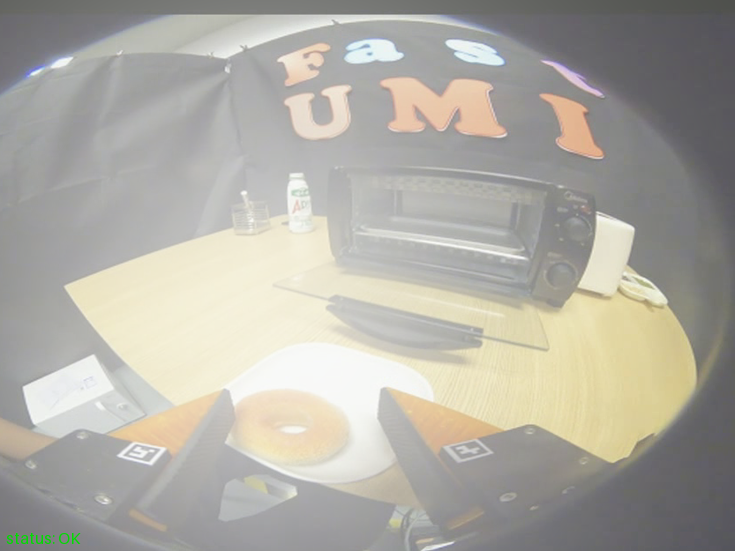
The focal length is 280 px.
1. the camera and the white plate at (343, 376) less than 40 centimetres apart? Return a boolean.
True
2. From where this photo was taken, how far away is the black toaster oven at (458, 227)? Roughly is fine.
Approximately 48 centimetres
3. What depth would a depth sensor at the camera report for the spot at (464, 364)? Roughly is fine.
Approximately 25 centimetres
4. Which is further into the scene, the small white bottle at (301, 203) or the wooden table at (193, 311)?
The small white bottle
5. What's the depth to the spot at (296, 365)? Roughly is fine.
Approximately 23 centimetres
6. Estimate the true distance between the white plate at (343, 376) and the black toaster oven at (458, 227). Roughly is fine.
Approximately 37 centimetres
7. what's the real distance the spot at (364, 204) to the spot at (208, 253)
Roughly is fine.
Approximately 39 centimetres
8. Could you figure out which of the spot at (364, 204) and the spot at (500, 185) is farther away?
The spot at (364, 204)
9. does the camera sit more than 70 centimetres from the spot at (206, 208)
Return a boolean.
True
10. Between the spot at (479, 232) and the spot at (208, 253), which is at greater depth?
The spot at (208, 253)
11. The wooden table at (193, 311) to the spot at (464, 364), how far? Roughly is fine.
Approximately 34 centimetres
